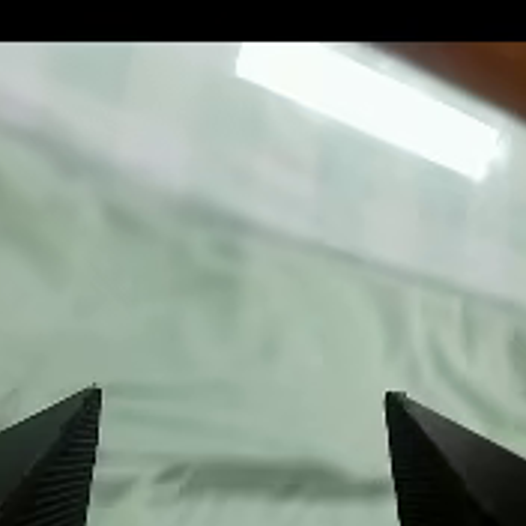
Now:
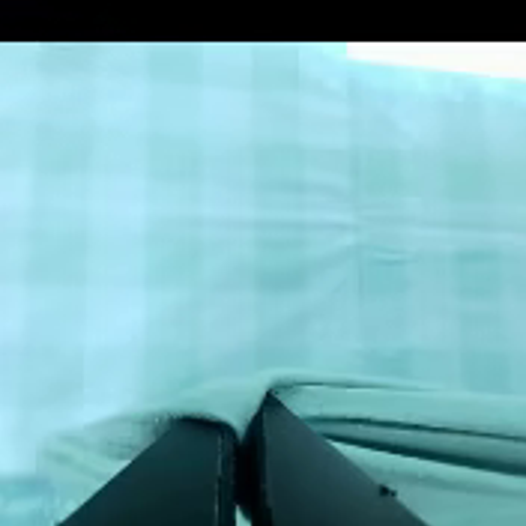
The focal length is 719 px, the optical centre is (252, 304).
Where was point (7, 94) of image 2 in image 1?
out of view
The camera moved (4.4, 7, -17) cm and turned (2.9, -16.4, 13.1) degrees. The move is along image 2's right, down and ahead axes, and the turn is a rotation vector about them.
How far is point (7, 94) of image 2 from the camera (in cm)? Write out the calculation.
Same point in image 1: out of view, so can't triangulate
Depth ~ 47.6 cm
